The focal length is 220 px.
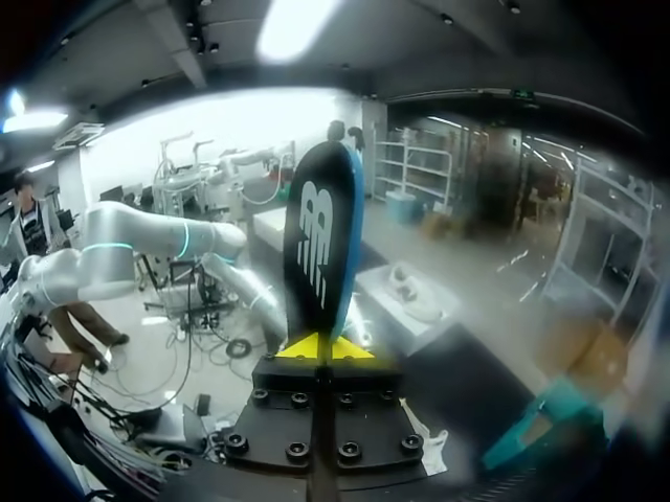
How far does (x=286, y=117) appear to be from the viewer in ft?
12.496

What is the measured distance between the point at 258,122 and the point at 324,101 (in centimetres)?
150.6

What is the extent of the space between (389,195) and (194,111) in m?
4.133

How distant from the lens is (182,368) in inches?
48.33

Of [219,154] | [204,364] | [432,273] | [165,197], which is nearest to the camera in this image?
[204,364]

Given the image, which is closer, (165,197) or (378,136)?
(165,197)

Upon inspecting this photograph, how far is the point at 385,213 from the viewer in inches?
172.94

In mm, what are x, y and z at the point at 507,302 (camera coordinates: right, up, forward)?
(2052, -577, 1865)

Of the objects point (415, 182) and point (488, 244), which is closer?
point (488, 244)

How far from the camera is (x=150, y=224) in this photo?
357 millimetres

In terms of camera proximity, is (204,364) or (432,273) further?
(432,273)

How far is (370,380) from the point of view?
71mm

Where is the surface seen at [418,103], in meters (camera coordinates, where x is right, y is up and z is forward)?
(2.068, 3.420, 3.902)

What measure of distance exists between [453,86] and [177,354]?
5.124 metres

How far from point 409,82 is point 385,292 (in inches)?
174.12

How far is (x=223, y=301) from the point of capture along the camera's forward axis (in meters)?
1.850

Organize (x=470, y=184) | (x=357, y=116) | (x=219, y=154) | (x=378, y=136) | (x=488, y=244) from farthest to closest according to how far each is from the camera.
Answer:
(x=378, y=136) > (x=357, y=116) > (x=219, y=154) > (x=488, y=244) > (x=470, y=184)

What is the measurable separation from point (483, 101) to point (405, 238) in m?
3.300

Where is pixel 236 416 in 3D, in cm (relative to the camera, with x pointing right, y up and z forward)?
(-51.3, -92.0, 90.3)

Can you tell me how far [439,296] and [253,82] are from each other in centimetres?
466.3

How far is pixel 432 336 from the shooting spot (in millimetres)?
644

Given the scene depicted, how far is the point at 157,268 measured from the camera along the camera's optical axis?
2.393 meters

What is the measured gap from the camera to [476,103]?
285.4 cm
